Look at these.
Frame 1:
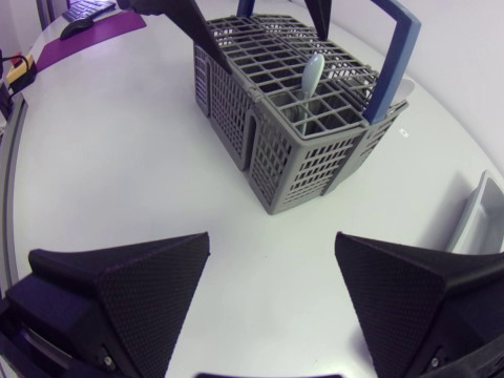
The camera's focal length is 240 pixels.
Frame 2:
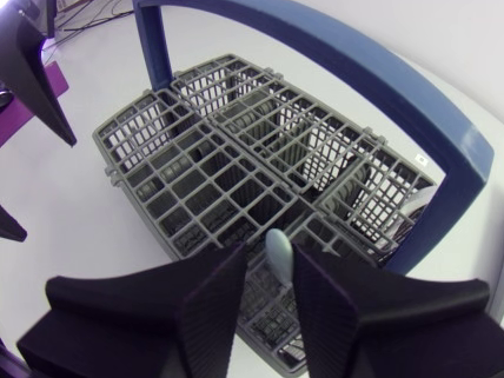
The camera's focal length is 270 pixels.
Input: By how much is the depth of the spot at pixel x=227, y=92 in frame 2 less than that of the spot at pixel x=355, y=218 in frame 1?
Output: 0.057 m
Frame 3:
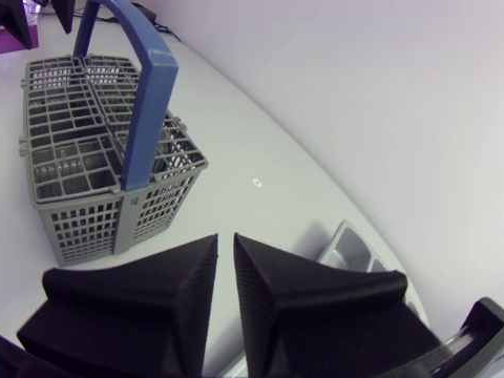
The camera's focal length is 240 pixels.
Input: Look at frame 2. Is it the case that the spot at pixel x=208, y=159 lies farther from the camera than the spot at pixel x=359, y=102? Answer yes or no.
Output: No
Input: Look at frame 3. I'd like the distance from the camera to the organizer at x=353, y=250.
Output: 0.401 m
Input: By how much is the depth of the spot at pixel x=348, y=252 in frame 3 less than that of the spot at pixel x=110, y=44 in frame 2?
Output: 0.128 m
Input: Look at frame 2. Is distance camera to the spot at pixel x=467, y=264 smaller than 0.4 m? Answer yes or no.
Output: Yes
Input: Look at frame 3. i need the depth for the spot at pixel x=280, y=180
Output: 0.479 m
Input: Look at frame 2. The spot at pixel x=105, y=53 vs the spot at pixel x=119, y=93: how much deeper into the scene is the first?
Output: 0.101 m
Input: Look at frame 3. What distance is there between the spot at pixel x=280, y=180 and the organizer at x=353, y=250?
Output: 0.198 m
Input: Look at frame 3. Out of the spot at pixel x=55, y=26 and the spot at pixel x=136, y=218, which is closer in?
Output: The spot at pixel x=136, y=218
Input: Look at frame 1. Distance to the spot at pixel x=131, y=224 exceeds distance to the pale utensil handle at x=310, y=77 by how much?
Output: 0.057 m
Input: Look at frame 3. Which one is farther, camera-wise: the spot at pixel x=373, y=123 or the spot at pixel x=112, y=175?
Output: The spot at pixel x=373, y=123
